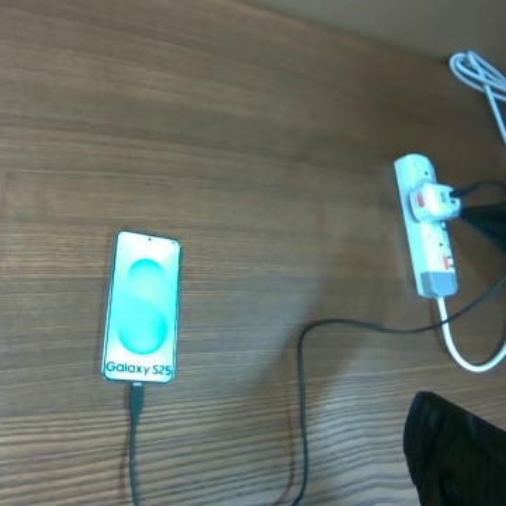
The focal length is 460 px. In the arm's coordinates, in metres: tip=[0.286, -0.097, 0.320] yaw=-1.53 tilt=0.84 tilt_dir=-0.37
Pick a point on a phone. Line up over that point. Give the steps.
Phone: pixel (142, 307)
Going straight down, the gripper lands at: (30, 397)
Gap right in the image: about 0.095 m
Gap up in the image: about 0.084 m
Image right, in the arm's axes = (cos(yaw), sin(yaw)) = (cos(-1.53), sin(-1.53)) = (0.041, -0.999)
Image up, in the arm's axes = (-sin(yaw), cos(yaw)) = (0.999, 0.041)
Move = gap right * image right + gap up * image up = 0.095 * (0.041, -0.999) + 0.084 * (0.999, 0.041) = (0.088, -0.091) m
Goal = tip + move = (0.286, -0.097) + (0.088, -0.091) = (0.374, -0.188) m
Length of the move = sqrt(0.088^2 + (-0.091)^2) = 0.127 m
Lined up already (within 0.02 m)? 0.127 >= 0.02, so no
